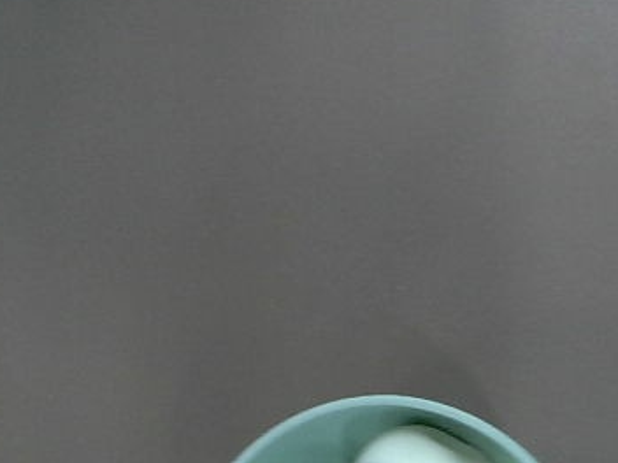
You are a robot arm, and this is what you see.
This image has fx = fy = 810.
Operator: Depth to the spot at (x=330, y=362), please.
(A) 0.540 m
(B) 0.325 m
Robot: B
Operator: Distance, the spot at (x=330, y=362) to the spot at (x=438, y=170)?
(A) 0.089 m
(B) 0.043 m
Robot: A
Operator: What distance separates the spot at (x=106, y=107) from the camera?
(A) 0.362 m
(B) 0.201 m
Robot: A
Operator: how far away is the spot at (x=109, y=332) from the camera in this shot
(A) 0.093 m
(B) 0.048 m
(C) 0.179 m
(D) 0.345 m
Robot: D
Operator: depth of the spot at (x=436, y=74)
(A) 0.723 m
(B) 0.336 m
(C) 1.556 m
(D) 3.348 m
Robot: B
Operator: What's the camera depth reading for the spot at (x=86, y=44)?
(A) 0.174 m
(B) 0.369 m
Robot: B
